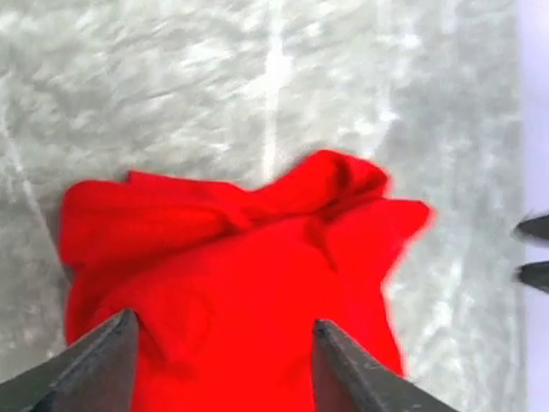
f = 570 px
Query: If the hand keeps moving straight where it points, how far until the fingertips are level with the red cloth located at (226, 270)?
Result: Approx. 8.1 cm
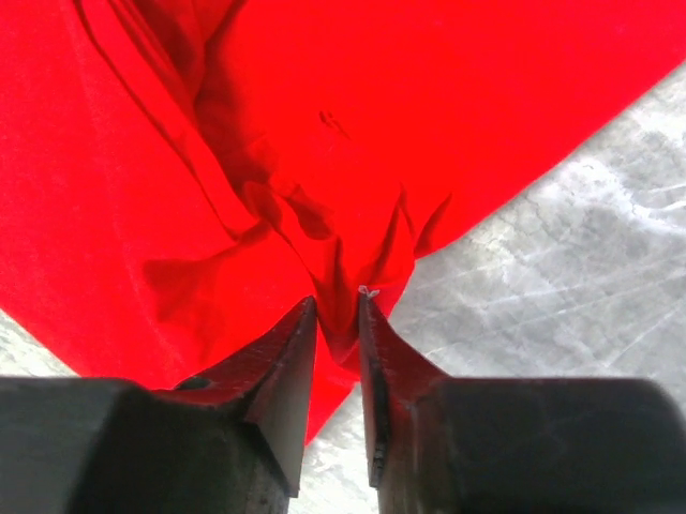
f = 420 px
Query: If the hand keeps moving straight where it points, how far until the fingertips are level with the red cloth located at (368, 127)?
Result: Approx. 5.2 cm
